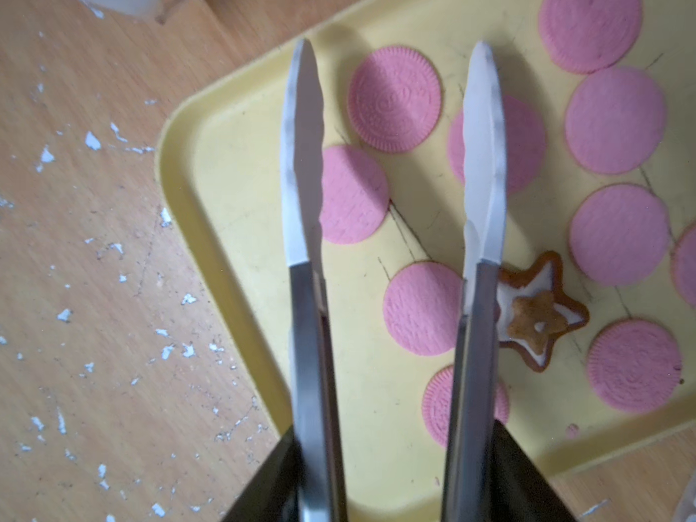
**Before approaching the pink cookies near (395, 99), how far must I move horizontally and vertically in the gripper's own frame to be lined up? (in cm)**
right: 0.2 centimeters and up: 7.6 centimeters

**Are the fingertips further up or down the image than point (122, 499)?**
up

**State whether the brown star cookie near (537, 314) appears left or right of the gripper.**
right

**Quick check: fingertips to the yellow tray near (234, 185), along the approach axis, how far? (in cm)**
9.5 centimeters

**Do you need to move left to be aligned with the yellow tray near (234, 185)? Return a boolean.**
true

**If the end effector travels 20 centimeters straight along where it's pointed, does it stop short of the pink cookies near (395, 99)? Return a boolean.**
false

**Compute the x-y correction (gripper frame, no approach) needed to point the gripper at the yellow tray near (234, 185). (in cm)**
left: 7.5 centimeters and up: 4.1 centimeters

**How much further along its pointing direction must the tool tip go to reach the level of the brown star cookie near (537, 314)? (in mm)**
55 millimeters

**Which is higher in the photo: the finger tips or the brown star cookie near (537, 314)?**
the brown star cookie near (537, 314)

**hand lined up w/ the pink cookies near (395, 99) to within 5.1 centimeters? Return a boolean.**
false

